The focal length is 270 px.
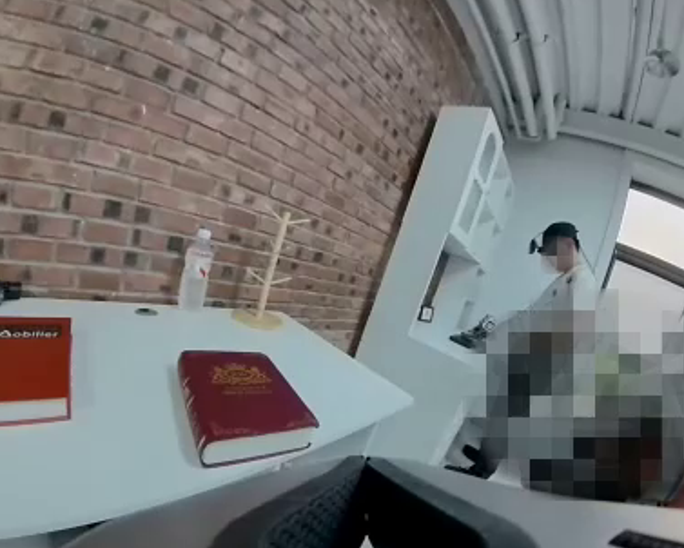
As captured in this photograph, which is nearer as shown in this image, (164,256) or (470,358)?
(164,256)

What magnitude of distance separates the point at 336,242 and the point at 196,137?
2.135 ft

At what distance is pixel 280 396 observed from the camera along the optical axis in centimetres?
37.8

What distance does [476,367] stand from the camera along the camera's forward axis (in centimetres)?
101.0

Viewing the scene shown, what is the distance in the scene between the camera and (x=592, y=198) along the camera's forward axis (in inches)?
66.96

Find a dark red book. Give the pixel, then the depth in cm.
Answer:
(244, 400), 34.3 cm

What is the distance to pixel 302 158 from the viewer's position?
3.069 ft

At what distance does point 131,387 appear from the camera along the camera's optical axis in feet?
1.118

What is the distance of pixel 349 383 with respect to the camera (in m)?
0.594

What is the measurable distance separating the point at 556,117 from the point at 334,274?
7.354 feet

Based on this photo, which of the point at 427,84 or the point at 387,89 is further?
the point at 427,84

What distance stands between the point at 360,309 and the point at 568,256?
110.8 centimetres

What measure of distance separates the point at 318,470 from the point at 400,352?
1.209 m

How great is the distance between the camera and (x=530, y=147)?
204.1 centimetres

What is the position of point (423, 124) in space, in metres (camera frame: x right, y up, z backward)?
(0.407, 0.791, -1.344)

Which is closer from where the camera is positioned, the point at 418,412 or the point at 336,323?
the point at 418,412

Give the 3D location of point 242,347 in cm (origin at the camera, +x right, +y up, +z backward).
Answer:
(-23.7, -16.7, -61.0)

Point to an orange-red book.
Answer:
[8,369]

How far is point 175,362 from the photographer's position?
1.493 feet
